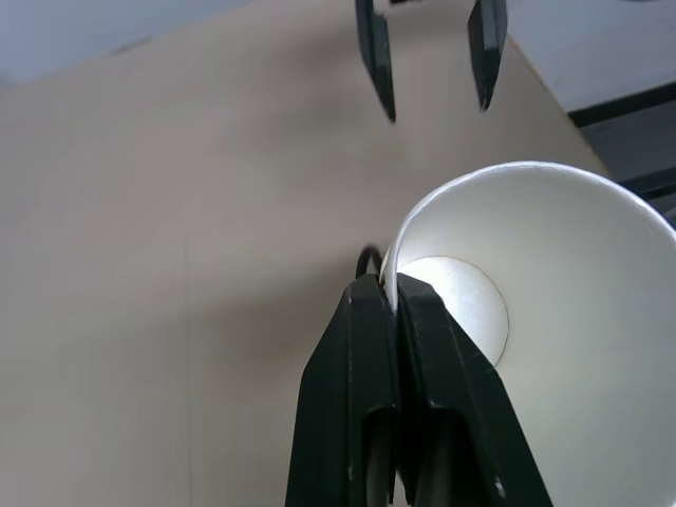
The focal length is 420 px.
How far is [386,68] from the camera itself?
21.7 cm

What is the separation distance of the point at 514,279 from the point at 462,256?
0.018 m

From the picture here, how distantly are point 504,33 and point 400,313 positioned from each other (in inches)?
7.40

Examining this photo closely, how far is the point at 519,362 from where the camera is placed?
135 millimetres

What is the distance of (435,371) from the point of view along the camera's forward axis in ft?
0.203

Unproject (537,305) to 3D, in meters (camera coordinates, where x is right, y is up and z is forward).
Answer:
(0.062, -0.016, 0.128)

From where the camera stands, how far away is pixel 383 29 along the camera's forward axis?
0.215 m

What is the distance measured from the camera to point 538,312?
0.129 metres

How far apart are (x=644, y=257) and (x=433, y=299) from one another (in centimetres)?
4.6

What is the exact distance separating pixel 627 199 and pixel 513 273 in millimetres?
56

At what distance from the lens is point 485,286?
14.5cm

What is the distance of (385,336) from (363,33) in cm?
19.3

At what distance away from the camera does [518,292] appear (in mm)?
134

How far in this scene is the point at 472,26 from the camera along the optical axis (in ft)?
0.720

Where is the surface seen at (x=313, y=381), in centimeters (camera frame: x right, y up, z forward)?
(-0.4, -1.9, 6.2)

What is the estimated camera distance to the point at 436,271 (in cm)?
14.6

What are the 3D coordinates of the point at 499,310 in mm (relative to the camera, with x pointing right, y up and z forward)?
(57, -19, 146)
